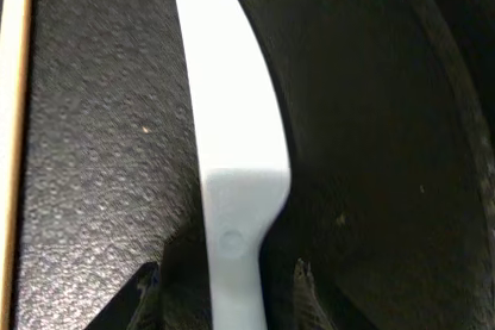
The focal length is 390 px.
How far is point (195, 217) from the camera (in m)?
0.101
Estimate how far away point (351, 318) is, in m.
0.065
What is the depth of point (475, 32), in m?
0.100
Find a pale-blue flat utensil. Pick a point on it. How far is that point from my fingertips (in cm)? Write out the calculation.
Where the fingertips would meet: pixel (228, 294), depth ≈ 9.5 cm
Pale-blue flat utensil: pixel (227, 142), depth ≈ 9.9 cm
Ahead = object depth - fingertip depth = 9.9 - 9.5 = 0.4 cm
Right of the fingertips ≈ 0.0 cm
Down from the fingertips ≈ -3.7 cm
Total distance = √(ahead² + right² + down²) = √(0.4² + 0.0² + (-3.7)²) = 3.7 cm
